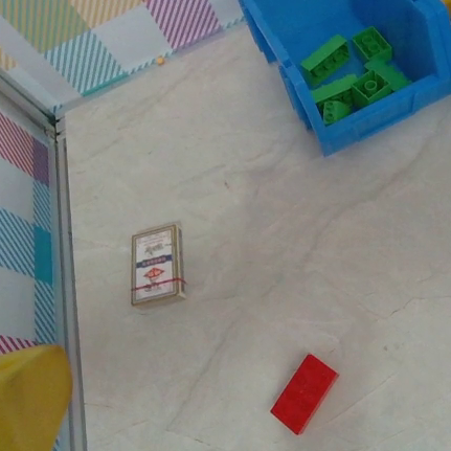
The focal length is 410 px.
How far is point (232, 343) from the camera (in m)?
0.42
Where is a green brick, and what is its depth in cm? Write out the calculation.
Pixel: (371, 46)
Opposite edges: (361, 57), (383, 38)
Size in the image = sqrt((383 - 361)**2 + (57 - 38)**2) = 29 px
True size ~ 3.4 cm
Depth = focal length * true size / size in the image = 410 * 3.4 / 29 = 48.1 cm
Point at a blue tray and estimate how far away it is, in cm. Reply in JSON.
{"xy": [299, 2], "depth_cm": 52.7}
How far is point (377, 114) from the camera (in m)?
0.42
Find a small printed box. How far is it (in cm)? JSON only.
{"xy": [157, 279], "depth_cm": 46.0}
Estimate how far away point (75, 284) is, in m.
0.52
